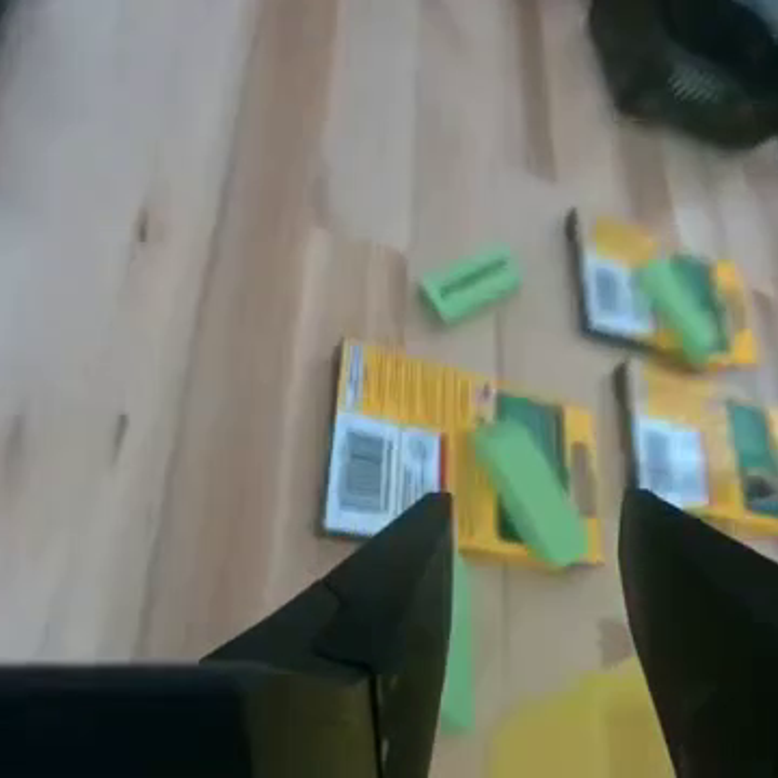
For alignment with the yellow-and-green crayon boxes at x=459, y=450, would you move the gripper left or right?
left
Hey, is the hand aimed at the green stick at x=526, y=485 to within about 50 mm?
nope
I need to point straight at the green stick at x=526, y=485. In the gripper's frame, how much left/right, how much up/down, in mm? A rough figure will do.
right by 6 mm, then down by 65 mm
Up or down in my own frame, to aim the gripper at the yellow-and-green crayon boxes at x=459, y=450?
down
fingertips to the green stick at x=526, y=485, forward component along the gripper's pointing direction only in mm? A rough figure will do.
138 mm
